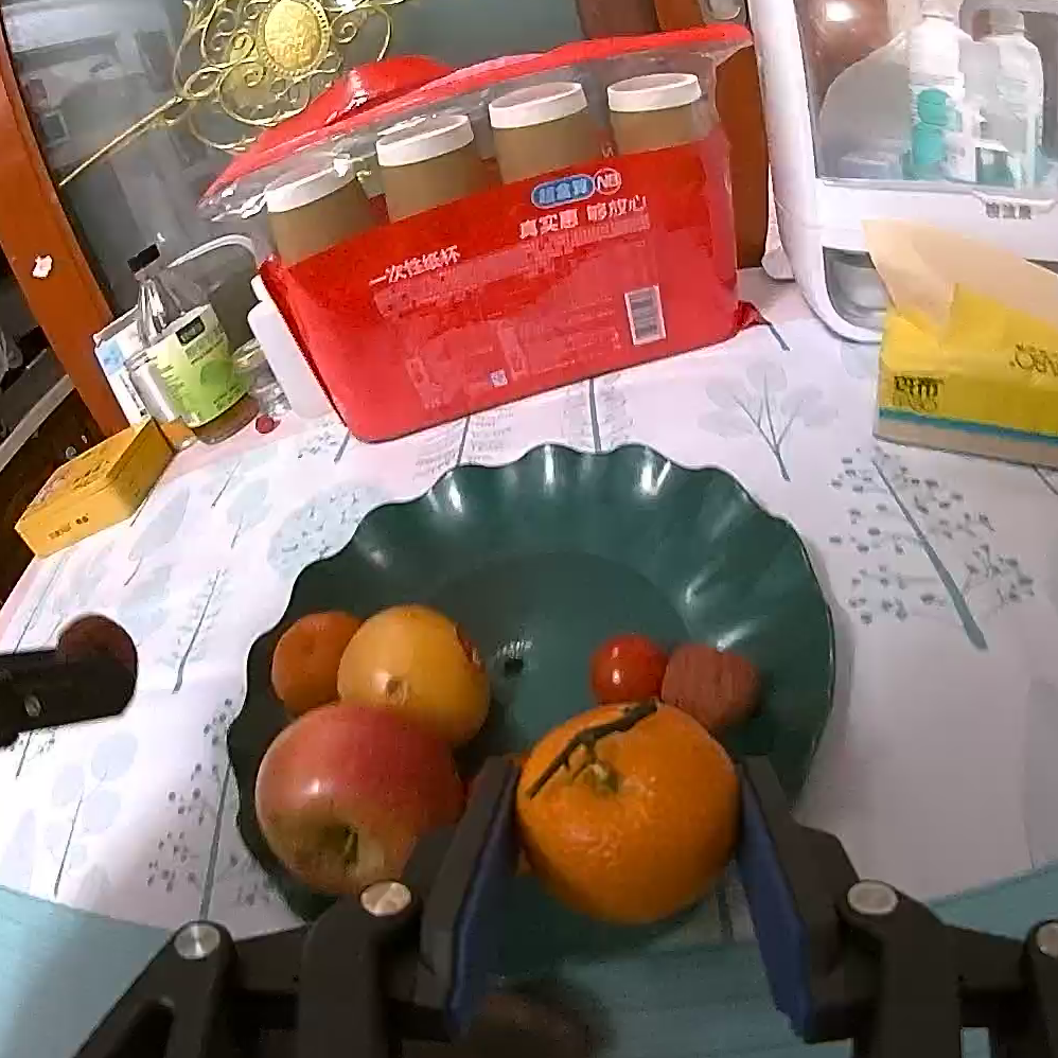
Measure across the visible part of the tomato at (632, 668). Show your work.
Real size: about 2.5 cm
Edge pixels: (589, 668), (665, 668)
Size in pixels = 665 - 589 = 76 px
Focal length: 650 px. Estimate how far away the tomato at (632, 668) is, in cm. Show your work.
Distance from the camera = focal length * real size / size in pixels = 650 * 2.5 / 76 = 21.4 cm
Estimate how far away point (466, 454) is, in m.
0.375
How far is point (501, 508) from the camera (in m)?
0.309
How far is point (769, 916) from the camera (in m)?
0.086
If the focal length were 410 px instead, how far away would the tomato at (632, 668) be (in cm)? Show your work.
Distance from the camera = focal length * real size / size in pixels = 410 * 2.5 / 76 = 13.5 cm
